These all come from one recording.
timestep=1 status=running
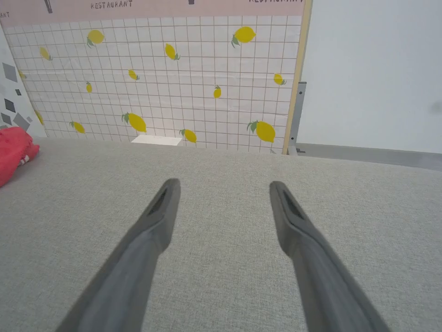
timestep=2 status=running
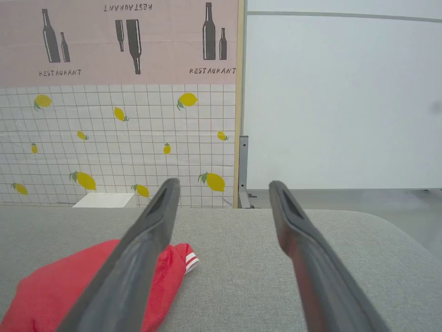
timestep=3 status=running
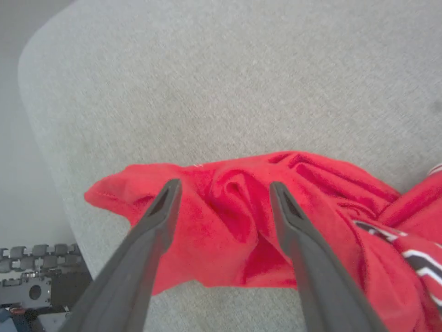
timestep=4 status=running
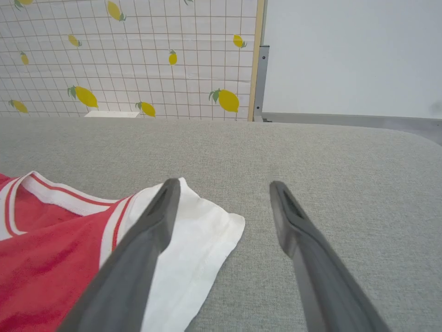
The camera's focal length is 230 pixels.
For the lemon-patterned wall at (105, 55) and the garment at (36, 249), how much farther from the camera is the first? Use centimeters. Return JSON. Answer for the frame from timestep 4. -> {"answer_cm": 63.9}
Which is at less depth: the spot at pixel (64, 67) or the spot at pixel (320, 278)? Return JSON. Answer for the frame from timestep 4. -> {"answer": "spot at pixel (320, 278)"}
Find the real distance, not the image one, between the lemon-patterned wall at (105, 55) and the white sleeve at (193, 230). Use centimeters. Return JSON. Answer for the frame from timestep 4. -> {"answer_cm": 85.8}
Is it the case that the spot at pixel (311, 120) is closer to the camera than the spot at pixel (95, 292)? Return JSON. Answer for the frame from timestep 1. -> {"answer": false}
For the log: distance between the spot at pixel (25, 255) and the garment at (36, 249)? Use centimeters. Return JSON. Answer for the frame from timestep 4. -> {"answer_cm": 0.8}
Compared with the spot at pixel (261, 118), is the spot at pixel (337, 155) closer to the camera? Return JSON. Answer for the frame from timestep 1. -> {"answer": false}
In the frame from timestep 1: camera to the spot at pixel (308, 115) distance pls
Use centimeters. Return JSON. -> {"answer_cm": 104.0}
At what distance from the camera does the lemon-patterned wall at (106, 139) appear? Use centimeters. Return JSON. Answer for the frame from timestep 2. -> {"answer_cm": 93.9}
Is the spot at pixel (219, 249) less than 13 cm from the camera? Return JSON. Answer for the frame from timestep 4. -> {"answer": false}
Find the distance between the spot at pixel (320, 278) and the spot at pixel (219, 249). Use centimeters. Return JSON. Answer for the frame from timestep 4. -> {"answer_cm": 13.6}
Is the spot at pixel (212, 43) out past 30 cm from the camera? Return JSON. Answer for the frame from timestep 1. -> {"answer": true}
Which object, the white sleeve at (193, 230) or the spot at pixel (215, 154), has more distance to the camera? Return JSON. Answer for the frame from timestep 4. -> {"answer": "spot at pixel (215, 154)"}
